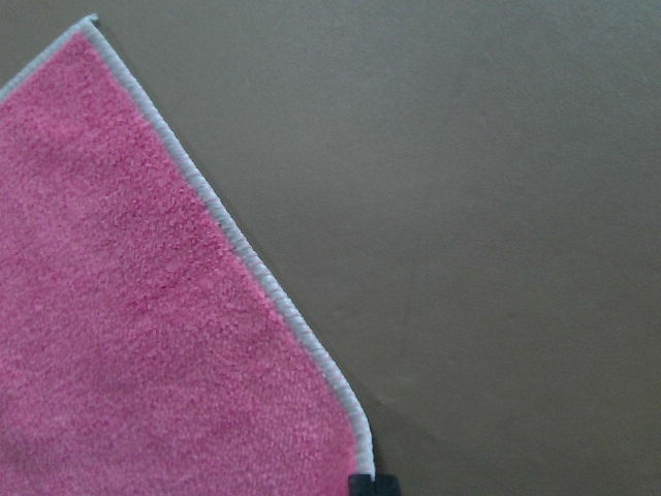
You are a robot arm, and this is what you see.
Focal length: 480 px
The surface at (6, 392) has a depth from the camera of 203 millimetres.
Straight-line distance, the surface at (238, 66) to the surface at (453, 80): 87 millimetres.
Looking at the surface at (506, 159) and the surface at (105, 33), the camera sits closer to the surface at (506, 159).
